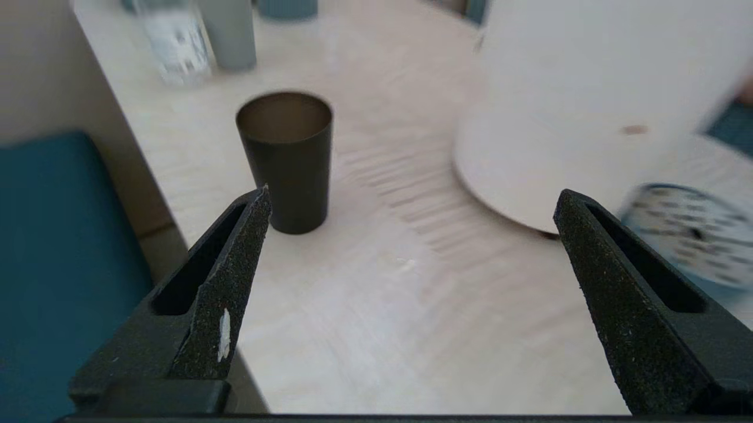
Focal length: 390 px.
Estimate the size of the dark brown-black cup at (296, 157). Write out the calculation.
Real size ≈ 12.8 cm
Endpoints: (275, 91), (319, 226)
Apparent size = sqrt((319 - 275)^2 + (226 - 91)^2) = 142 px
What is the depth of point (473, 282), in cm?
34.5
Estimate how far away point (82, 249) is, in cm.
67.8
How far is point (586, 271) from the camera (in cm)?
10.3
